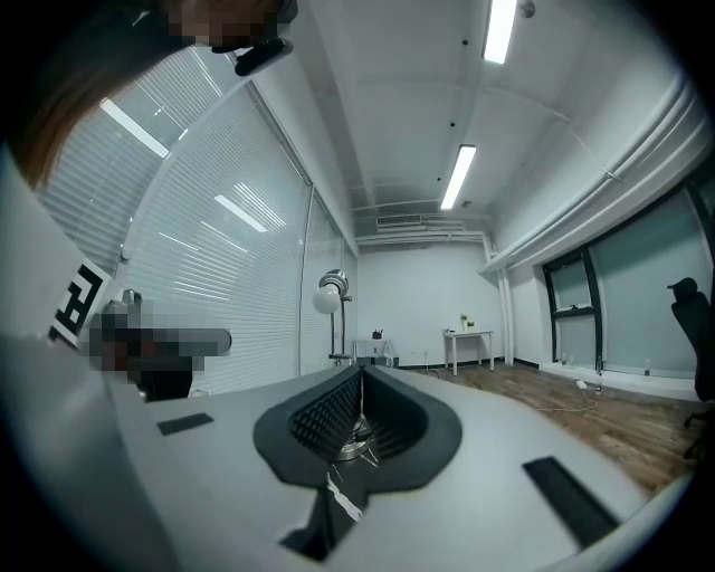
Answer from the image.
Work out how far point (411, 250) is from the camera's viewpoint. Give it in metres.
Answer: around 3.69 m
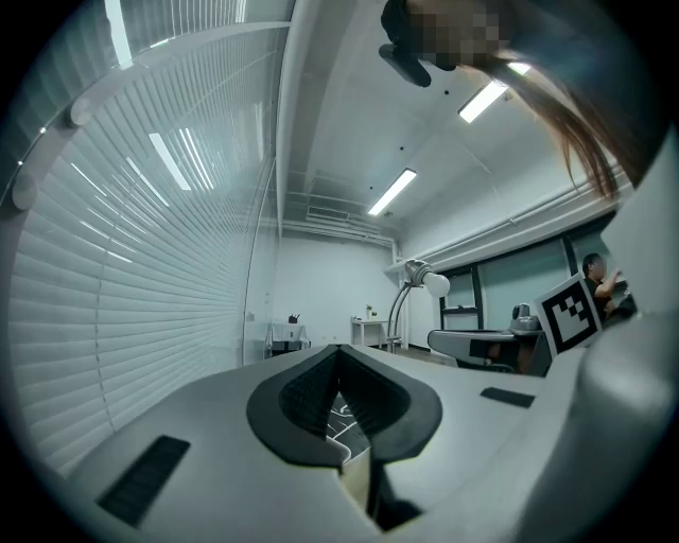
Work out how far point (398, 144) is from the camera's viewpoint. Give it in metres.
Answer: around 2.06 m
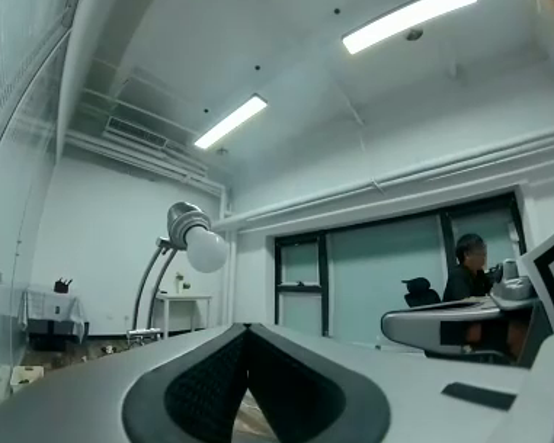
Work out how far point (73, 234) is from the camera's viewpoint. Give it in metres.
Answer: around 2.24 m
